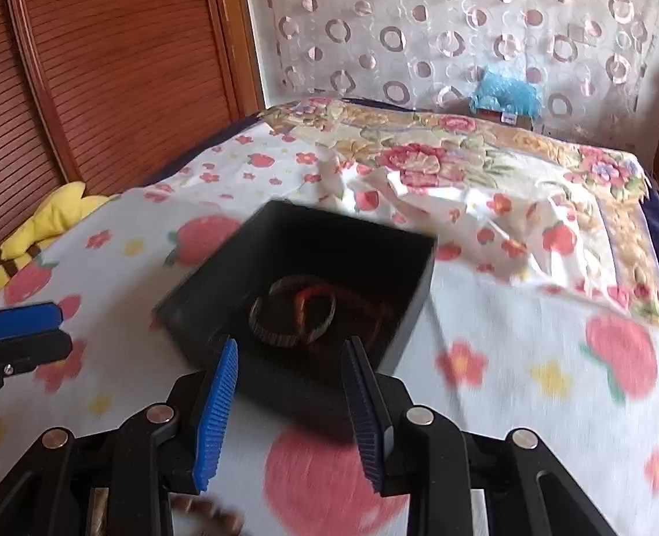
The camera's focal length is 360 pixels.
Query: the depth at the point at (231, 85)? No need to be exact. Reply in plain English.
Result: The point at (231, 85) sits about 1.19 metres away.
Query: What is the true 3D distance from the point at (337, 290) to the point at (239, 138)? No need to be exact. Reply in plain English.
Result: Roughly 0.94 metres.
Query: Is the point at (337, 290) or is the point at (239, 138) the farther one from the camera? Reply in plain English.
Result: The point at (239, 138) is the more distant one.
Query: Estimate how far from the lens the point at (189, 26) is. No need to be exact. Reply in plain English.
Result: Somewhere near 0.91 metres.
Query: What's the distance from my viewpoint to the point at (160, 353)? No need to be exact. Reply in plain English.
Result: It's roughly 0.23 metres from the lens.
